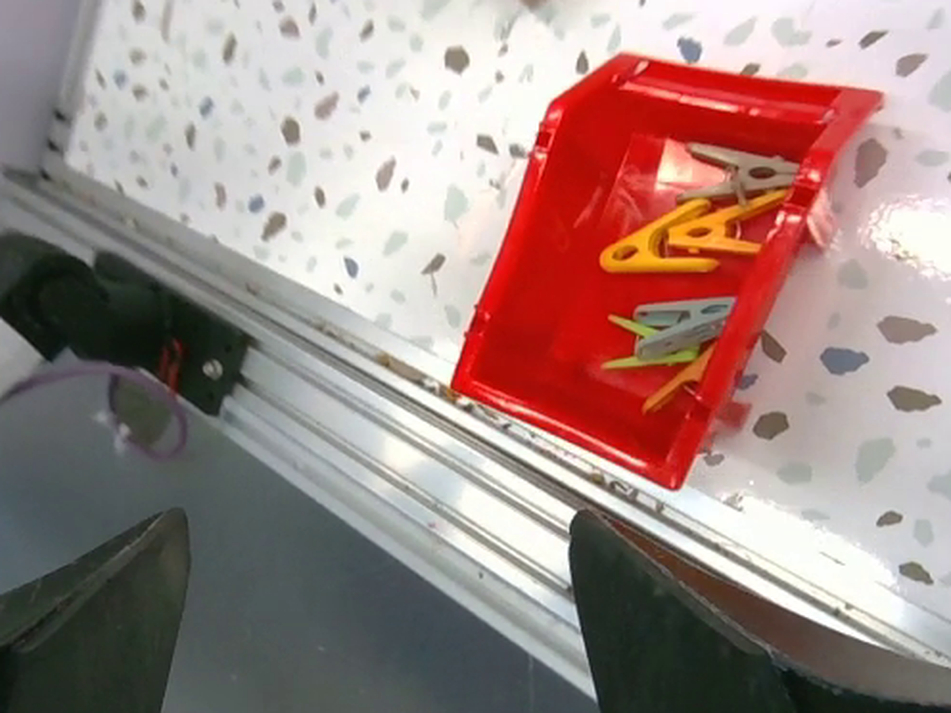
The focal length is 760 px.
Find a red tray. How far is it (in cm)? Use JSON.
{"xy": [610, 167], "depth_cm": 38.4}
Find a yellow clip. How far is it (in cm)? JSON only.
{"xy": [635, 253], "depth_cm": 37.8}
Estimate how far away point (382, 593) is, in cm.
49.0
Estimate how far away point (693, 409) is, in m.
0.305
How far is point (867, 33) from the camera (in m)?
0.332
